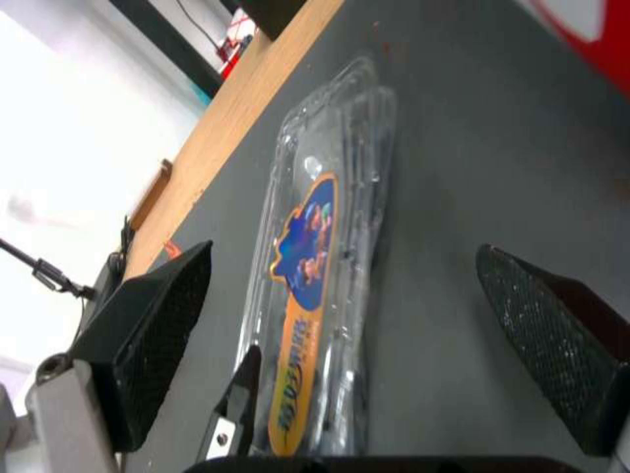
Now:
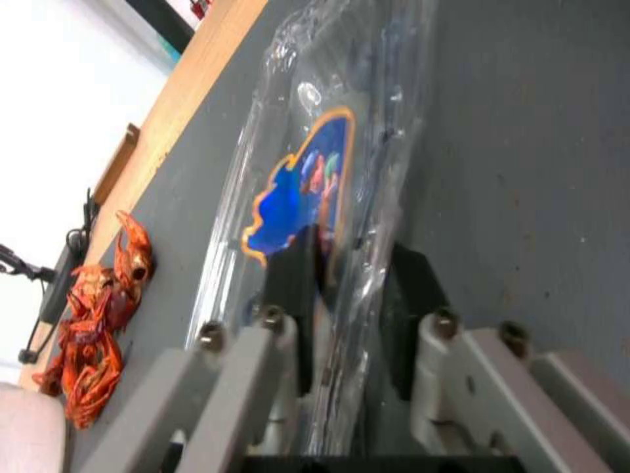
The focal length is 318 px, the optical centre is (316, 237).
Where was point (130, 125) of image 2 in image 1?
[164, 161]
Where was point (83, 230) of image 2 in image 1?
[121, 254]
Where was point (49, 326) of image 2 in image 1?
hidden
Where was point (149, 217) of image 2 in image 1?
[189, 246]
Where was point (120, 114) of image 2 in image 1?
[156, 152]
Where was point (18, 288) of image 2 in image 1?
[57, 303]
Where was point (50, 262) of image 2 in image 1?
[90, 281]
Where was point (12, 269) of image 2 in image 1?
[60, 287]
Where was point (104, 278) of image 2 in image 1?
hidden
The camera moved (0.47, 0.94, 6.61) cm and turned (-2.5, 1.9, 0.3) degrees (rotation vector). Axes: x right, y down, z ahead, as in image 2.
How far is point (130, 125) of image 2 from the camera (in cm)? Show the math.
In image 1: (164, 161)
Lens distortion: small, but non-square pixels can throw off triangulation
Depth by eye ≈ 61.2 cm
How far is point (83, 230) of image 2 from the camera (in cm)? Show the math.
In image 1: (121, 254)
Lens distortion: small
Corrected for the turn = (121, 254) rotated by (2.5, -1.9, -0.3) degrees = (107, 241)
Disparity in x = 107 - 83 = 24 px
Pixels from centre = 107 - 316 = -209 px
Depth = (focal length × move right - pixels from centre × move ahead) / disparity = (318 × 0.47 - (-209) × 6.61) / 24 = (149.46 - (-1381.49)) / 24 = 1530.95 / 24 = 63.8 cm
